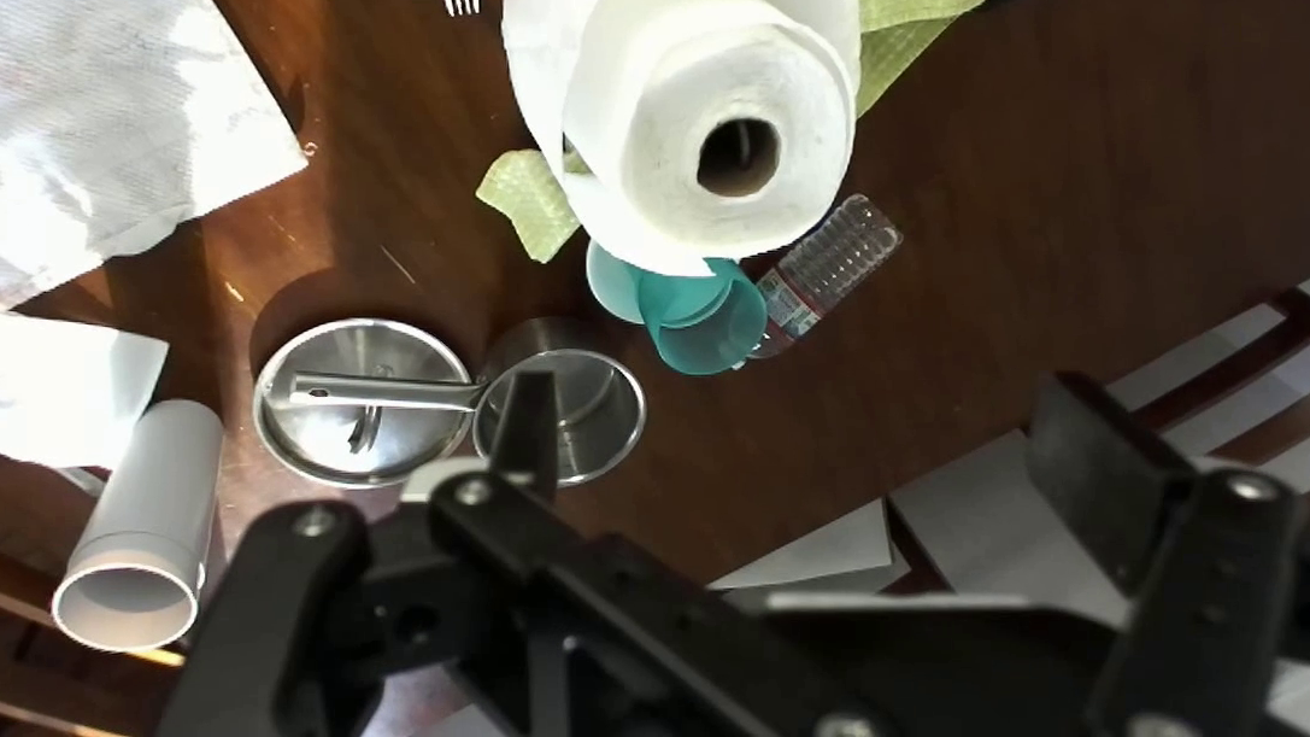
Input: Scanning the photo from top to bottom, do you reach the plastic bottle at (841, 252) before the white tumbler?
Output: yes
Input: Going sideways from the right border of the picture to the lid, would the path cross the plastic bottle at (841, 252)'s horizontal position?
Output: yes
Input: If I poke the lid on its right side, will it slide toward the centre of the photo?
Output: no
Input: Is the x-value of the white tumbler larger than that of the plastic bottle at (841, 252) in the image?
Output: no
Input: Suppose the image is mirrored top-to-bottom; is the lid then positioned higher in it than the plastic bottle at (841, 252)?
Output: yes
